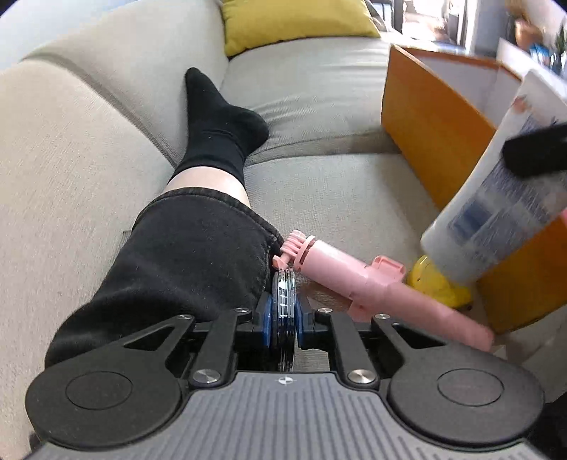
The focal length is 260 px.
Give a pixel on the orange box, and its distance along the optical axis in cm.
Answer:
(435, 134), 19.6 cm

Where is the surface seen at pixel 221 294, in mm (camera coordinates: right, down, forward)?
(-32, 32, 136)

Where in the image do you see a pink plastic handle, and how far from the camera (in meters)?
(357, 282), 0.178 meters

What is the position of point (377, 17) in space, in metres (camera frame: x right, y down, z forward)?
(0.315, -0.719, 0.604)

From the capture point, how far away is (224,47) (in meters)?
0.554

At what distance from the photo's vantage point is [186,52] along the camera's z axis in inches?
14.36

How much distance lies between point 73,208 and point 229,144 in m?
0.184

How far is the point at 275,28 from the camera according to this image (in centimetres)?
52.6

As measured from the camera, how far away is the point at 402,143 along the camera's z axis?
268mm

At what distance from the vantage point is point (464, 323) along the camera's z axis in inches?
5.68

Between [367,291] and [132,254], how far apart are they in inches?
6.15

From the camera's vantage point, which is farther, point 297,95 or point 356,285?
point 297,95

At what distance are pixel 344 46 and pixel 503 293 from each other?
1.916 feet

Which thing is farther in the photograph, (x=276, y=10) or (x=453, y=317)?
(x=276, y=10)

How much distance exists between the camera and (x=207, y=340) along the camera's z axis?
76mm

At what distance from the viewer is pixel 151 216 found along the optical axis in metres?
0.172

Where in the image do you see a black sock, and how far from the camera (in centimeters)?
(216, 124), 29.7 centimeters

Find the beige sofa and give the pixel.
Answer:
(318,96)

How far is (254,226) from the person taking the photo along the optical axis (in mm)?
188

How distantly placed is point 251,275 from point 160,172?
0.188 metres

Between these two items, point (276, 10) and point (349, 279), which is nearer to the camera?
point (349, 279)
